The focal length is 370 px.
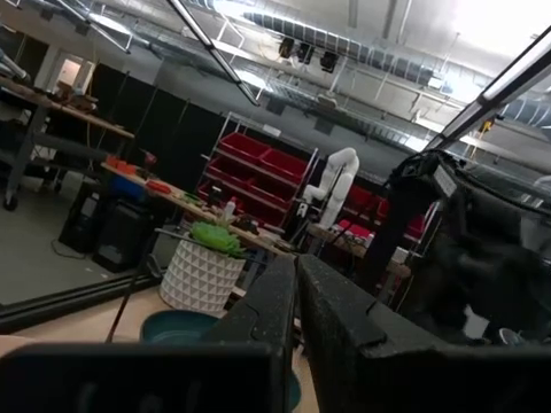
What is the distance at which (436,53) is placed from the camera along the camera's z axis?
3.109 m

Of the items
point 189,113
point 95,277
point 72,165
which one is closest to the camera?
point 95,277

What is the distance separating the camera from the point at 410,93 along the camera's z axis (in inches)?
150.97

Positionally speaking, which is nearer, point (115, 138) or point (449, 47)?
point (449, 47)

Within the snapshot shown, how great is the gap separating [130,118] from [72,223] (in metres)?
2.012

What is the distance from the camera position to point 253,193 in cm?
361.1

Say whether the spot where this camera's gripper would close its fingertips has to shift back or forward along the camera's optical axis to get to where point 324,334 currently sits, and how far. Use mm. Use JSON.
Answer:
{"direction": "back", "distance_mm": 32}

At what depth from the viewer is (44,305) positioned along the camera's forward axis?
0.465m

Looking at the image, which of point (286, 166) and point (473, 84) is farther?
point (286, 166)

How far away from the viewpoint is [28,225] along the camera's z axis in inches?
111.21

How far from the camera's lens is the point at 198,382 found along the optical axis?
35mm

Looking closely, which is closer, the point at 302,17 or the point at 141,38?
the point at 302,17

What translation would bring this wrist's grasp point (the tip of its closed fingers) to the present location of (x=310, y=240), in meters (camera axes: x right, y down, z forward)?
(0.228, 0.210, 2.419)

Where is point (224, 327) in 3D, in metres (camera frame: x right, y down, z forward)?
(-0.009, 0.021, 0.064)

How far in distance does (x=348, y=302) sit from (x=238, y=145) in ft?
12.938

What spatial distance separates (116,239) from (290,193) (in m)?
1.656

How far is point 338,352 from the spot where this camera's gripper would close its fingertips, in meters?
0.041

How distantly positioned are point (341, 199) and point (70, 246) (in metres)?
2.011

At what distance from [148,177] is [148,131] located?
143.1 centimetres

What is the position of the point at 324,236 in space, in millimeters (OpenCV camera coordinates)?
(314, 197, 2414)

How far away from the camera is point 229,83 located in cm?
456.6

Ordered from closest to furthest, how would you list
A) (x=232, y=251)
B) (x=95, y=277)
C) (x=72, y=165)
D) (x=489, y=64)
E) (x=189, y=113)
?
(x=232, y=251) → (x=95, y=277) → (x=489, y=64) → (x=72, y=165) → (x=189, y=113)

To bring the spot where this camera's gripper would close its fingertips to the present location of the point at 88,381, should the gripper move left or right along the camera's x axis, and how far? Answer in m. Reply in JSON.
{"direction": "left", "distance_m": 0.025}

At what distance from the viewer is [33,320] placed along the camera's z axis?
0.435 metres

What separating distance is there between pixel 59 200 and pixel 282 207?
232.3cm

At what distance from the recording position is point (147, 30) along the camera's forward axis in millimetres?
4444

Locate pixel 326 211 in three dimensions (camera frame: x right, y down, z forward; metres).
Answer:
(0.338, 0.035, 2.487)
